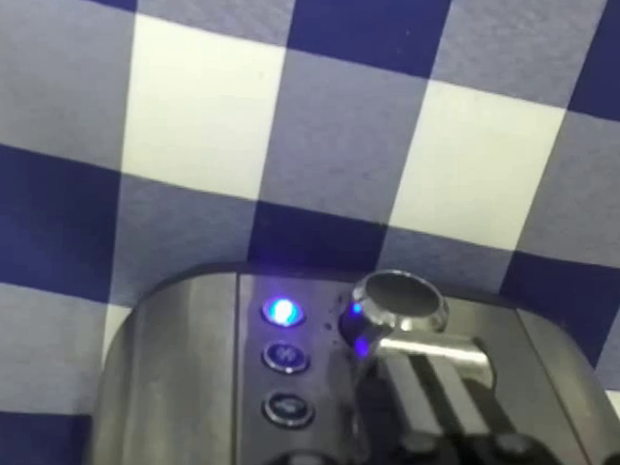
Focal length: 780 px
1. Please work out how wide the round knob at (394, 298) is.
2 cm
2. Range to the round knob at (394, 298)?
(A) 6 cm (B) 4 cm (C) 19 cm (D) 11 cm
(C)
3. How far away does the blue light at (281, 309) sit from the point where this was shot?
(A) 21 cm (B) 8 cm (C) 13 cm
(A)
